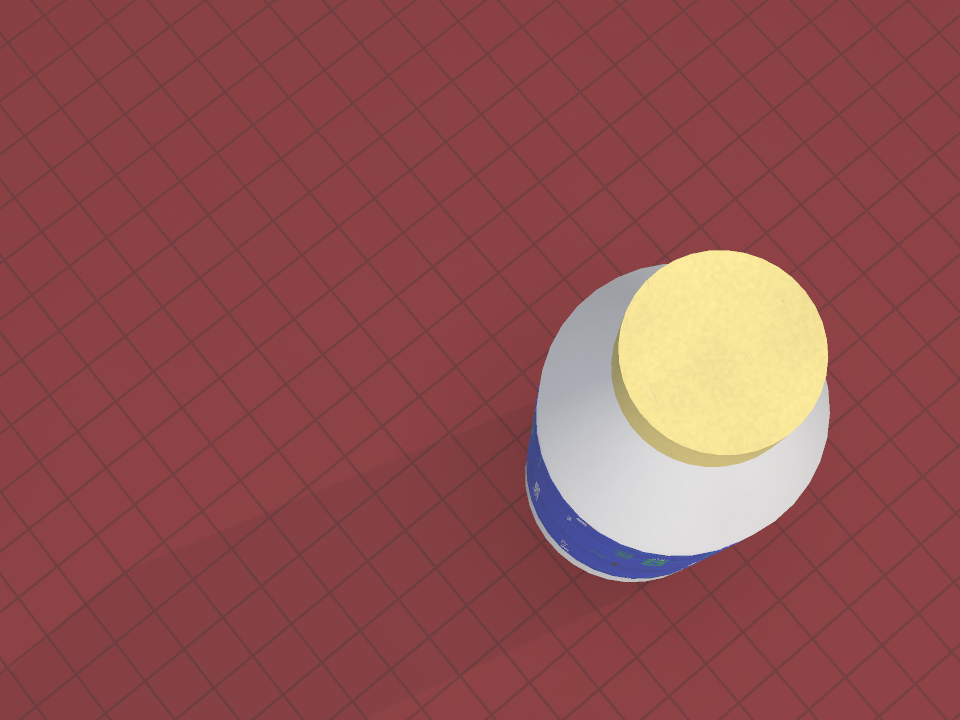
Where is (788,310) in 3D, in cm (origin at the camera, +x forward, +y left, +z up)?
(21.5, -4.4, 0.7)

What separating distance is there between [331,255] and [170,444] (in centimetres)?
6.0

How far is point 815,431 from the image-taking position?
24.8cm

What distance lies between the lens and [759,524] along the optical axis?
0.25 metres

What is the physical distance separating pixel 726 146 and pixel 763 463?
6.11 inches

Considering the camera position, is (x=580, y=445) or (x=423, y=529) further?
(x=423, y=529)

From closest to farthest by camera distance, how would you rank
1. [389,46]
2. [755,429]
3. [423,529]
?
[755,429]
[423,529]
[389,46]

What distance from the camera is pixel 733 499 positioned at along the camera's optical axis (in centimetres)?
24.0

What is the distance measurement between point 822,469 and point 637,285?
0.13 meters

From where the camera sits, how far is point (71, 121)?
37.4 centimetres

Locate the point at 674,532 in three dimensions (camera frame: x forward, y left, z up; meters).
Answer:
(0.248, -0.032, -0.029)

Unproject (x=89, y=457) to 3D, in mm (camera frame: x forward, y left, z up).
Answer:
(357, 93, -23)

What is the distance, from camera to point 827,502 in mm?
354

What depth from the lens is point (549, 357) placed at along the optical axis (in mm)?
258

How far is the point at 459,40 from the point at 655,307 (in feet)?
0.59

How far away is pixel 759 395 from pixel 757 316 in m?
0.01

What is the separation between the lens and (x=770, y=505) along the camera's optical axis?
0.25 m

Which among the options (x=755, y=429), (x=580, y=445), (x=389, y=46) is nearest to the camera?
(x=755, y=429)

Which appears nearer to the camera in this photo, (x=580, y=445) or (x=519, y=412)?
(x=580, y=445)

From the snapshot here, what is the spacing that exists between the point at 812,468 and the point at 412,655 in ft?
0.42

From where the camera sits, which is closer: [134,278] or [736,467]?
[736,467]

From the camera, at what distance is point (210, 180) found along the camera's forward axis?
37.1cm

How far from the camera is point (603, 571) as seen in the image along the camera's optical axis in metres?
0.33
